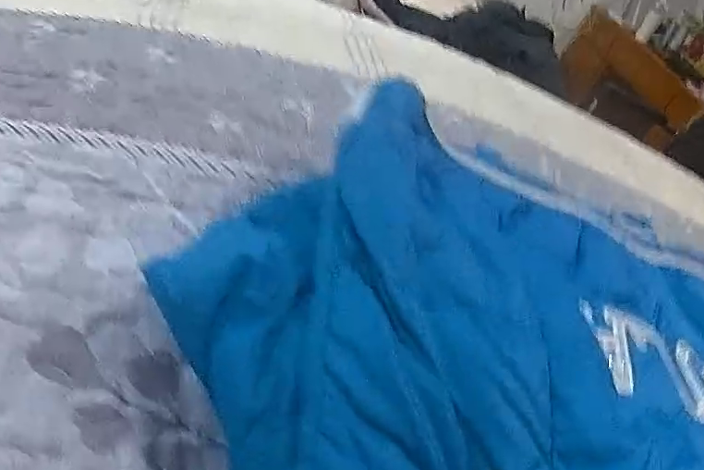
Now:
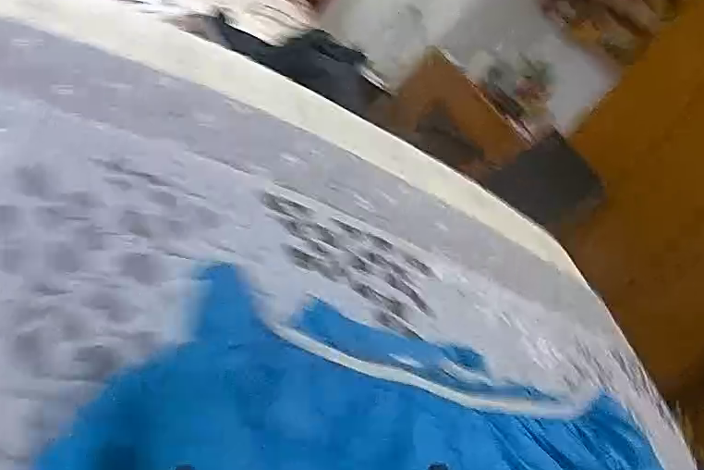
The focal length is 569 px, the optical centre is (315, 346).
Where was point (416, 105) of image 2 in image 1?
[587, 72]
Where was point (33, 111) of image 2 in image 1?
[180, 189]
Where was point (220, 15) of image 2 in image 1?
out of view
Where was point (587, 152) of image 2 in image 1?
out of view
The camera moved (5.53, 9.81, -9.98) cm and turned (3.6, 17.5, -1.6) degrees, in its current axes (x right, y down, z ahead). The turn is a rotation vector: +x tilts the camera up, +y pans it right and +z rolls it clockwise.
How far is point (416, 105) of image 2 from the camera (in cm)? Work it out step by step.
Same point in image 1: (587, 72)
Lens distortion: too large to triangulate
Estimated depth: about 294.3 cm
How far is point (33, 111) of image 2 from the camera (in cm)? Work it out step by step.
Same point in image 1: (180, 189)
Lens distortion: too large to triangulate
Estimated depth: about 32.8 cm
